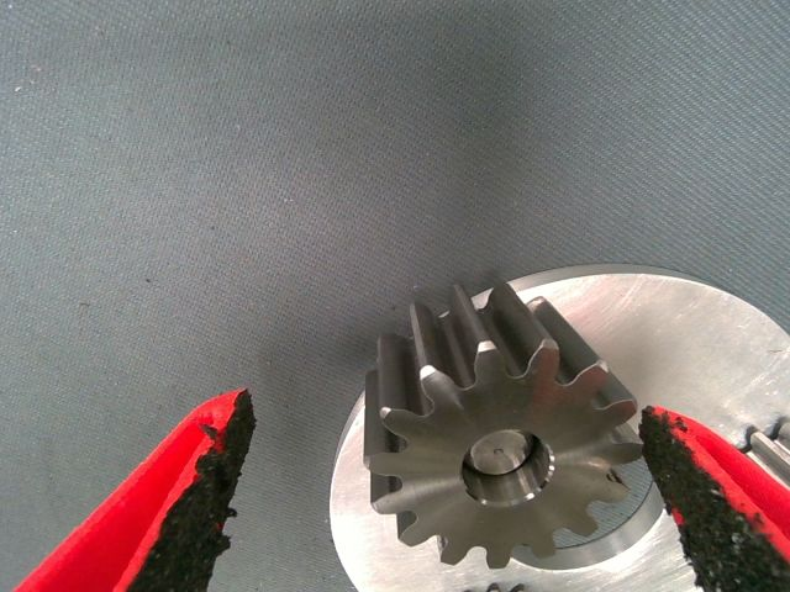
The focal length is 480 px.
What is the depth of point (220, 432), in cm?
8.0
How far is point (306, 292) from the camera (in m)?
0.114
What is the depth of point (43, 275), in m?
0.108
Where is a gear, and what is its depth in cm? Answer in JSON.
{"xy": [448, 394], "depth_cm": 7.7}
